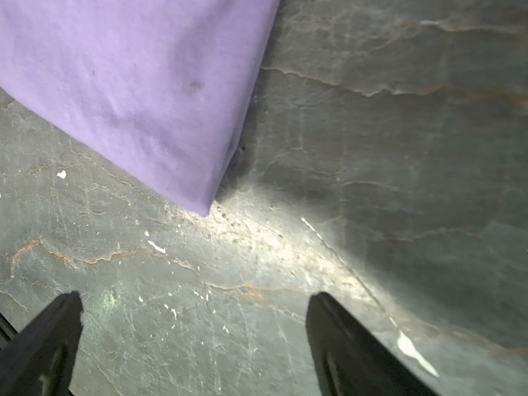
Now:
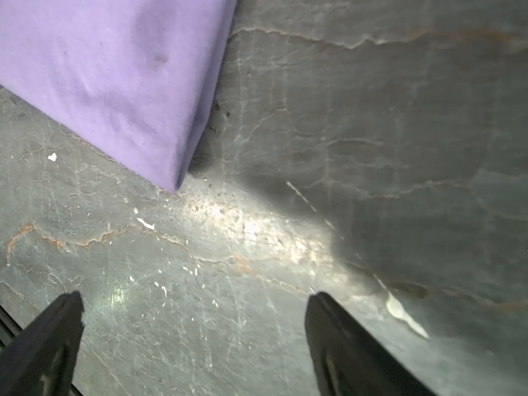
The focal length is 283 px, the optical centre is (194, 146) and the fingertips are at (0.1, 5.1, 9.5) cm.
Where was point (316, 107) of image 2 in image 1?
[332, 148]
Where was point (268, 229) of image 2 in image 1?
[281, 261]
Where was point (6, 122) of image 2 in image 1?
[14, 136]
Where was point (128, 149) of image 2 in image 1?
[160, 172]
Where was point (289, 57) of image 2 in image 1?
[306, 99]
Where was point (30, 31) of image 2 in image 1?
[51, 47]
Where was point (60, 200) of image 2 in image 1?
[69, 217]
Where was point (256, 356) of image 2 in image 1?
[266, 383]
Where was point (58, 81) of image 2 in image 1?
[83, 100]
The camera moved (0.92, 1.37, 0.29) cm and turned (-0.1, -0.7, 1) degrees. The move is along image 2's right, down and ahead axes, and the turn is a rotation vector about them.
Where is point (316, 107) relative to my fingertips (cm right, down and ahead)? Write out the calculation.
Match in image 1: (332, 148)
Lens distortion: small
Without the rotation = (332, 148) rotated by (0.1, 0.7, -1) degrees = (336, 145)
Shift in y = 145 − 107 = 38 px
Pixels from centre = 145 − 146 = -1 px
Depth = (focal length × move down − pixels from centre × move ahead) / shift = (283 × 1.37 − (-1) × 0.29) / 38 = (387.71 − (-0.29)) / 38 = 388 / 38 = 10.2 cm
Right of the camera = (x − centre x) × depth / focal length = (316 − 194) × 10.2 / 283 = 4.4 cm
Down from the camera = (y − centre y) × depth / focal length = (107 − 146) × 10.2 / 283 = -1.4 cm
Offset = (right, down, depth) − fingertips = (4.4, -1.4, 10.2) − (0.1, 5.1, 9.5) = (4.3, -6.5, 0.7) cm
Would closing now pinch that exact spot? no
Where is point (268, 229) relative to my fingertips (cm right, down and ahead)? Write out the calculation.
Match in image 1: (281, 261)
Lens distortion: small
Without the rotation = (281, 261) rotated by (0.1, 0.7, -1) degrees = (287, 259)
Shift in y = 259 − 229 = 30 px
Pixels from centre = 259 − 146 = 113 px
Depth = (focal length × move down − pixels from centre × move ahead) / shift = (283 × 1.37 − 113 × 0.29) / 30 = (387.71 − 32.77) / 30 = 354.94 / 30 = 11.8 cm
Right of the camera ≈ 3.1 cm
Down from the camera ≈ 3.2 cm
Offset = (right, down, depth) − fingertips = (3.1, 3.2, 11.8) − (0.1, 5.1, 9.5) = (3.0, -1.9, 2.3) cm
Would closing now pinch that exact spot? no
